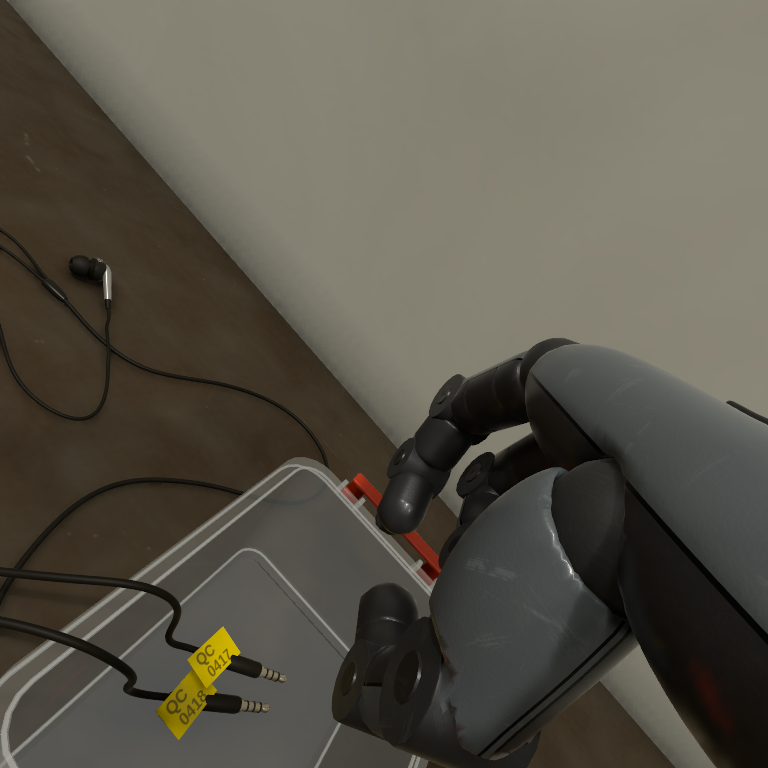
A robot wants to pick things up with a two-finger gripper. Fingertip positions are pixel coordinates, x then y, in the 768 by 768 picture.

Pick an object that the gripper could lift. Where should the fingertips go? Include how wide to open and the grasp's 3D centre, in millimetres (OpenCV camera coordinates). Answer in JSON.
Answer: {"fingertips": [[47, 265], [126, 291]], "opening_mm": 41, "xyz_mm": [-164, -58, 300]}

